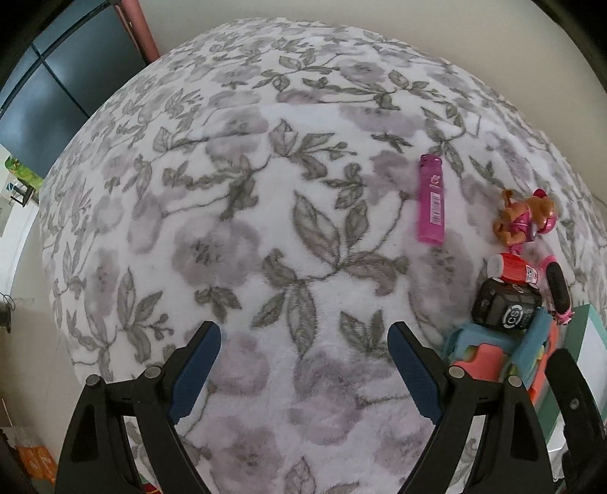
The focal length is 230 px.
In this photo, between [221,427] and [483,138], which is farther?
[483,138]

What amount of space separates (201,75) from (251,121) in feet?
0.631

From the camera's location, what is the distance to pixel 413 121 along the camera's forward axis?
17.2 cm

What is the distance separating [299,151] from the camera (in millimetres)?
179

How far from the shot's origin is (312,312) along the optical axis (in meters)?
0.145

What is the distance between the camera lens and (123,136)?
227mm

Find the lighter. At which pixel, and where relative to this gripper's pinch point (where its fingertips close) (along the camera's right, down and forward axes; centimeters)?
(430, 201), offset (9.5, -7.9, 1.9)

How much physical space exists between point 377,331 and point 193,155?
219 millimetres

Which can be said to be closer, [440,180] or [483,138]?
[440,180]

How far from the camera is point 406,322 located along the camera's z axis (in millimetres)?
138

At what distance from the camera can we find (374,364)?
0.436 feet

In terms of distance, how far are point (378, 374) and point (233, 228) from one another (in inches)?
5.60

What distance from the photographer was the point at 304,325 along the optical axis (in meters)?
0.143

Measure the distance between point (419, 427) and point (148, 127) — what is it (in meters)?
0.422

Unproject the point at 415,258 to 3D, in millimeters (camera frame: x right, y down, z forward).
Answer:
(79, -2, 149)

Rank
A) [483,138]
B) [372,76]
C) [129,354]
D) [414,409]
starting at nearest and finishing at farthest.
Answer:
[414,409]
[129,354]
[483,138]
[372,76]

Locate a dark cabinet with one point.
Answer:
(57, 95)

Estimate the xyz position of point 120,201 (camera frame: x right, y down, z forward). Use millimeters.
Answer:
(-195, -64, 189)

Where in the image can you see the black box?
(506,307)

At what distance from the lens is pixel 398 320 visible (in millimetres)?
139
